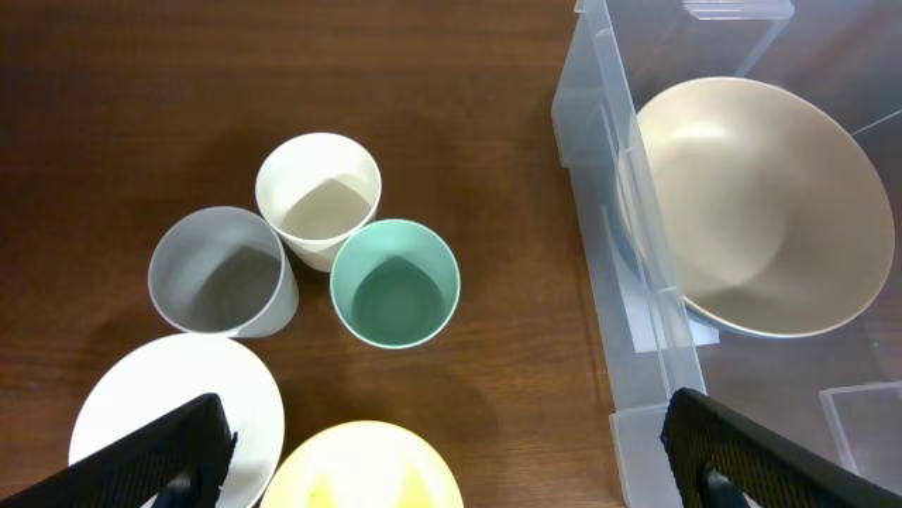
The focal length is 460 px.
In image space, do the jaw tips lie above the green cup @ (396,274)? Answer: no
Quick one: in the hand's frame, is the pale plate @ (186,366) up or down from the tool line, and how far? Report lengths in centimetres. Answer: down 12.1cm
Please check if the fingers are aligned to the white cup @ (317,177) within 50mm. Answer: no
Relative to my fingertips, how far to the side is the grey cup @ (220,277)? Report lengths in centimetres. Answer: left 16.4cm
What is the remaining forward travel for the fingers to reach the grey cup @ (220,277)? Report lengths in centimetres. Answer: 21.2cm
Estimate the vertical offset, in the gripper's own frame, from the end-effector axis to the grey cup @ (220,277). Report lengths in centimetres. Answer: down 8.4cm
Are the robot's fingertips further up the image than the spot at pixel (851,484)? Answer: yes
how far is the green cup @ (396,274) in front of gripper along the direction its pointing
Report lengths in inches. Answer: 9.1in
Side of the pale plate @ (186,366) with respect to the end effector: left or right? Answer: left
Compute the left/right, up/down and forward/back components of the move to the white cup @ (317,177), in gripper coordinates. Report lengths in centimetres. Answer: left 9.6cm, then down 2.3cm, then forward 25.1cm
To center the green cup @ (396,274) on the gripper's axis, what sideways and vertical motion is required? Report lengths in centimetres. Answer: left 4.1cm, then down 9.1cm
